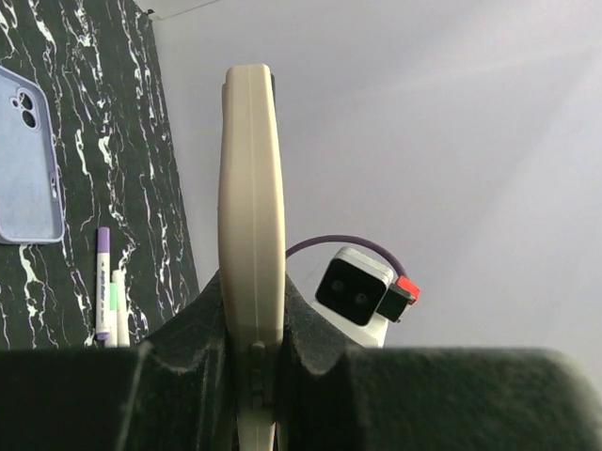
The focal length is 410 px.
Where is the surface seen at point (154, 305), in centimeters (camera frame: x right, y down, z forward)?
(-19.8, 10.9, 53.2)

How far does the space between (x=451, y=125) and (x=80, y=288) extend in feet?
2.058

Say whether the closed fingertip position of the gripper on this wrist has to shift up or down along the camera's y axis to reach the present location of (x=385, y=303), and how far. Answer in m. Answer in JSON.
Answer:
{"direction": "down", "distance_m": 0.034}

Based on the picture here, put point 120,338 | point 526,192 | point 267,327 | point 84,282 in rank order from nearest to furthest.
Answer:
point 267,327 < point 84,282 < point 120,338 < point 526,192

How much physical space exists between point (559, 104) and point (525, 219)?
7.49 inches

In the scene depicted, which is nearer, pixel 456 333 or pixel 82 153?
pixel 82 153

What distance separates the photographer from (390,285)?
0.285 metres

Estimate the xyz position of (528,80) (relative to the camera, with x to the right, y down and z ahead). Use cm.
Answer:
(36.9, -23.7, 69.9)

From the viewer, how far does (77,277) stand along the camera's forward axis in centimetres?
38.2

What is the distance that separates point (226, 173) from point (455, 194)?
0.691m

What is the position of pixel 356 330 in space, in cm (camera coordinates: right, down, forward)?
(3.8, 7.3, 28.8)

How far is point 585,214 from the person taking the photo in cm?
68.7

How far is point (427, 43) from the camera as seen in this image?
2.378 feet

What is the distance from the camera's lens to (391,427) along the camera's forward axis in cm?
3.1

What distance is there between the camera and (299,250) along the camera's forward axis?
0.742 metres

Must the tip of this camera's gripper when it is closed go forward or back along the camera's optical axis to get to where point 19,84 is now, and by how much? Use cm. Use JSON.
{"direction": "forward", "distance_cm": 19.6}

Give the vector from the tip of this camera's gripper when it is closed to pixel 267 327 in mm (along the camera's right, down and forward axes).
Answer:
(10, 2, -64)

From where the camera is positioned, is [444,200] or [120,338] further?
[444,200]

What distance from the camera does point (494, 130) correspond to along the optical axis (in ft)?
2.327

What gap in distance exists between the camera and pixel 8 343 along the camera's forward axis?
28.5 cm

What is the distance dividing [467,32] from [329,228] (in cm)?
40.4

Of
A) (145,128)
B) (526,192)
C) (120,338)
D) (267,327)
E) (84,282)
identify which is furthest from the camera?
(526,192)

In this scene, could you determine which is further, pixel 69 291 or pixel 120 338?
pixel 120 338

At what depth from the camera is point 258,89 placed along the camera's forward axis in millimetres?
100

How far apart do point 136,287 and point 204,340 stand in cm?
45.8

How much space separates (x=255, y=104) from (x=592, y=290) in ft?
2.525

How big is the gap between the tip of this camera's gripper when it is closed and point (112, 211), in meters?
0.385
